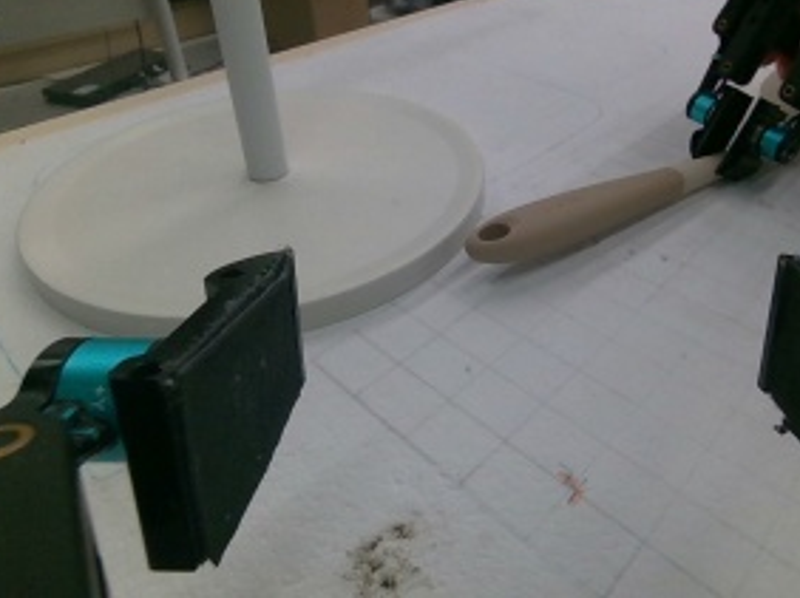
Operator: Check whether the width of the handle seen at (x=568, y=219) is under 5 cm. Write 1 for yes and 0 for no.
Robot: 1
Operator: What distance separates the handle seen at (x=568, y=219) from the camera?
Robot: Depth: 25.4 cm.
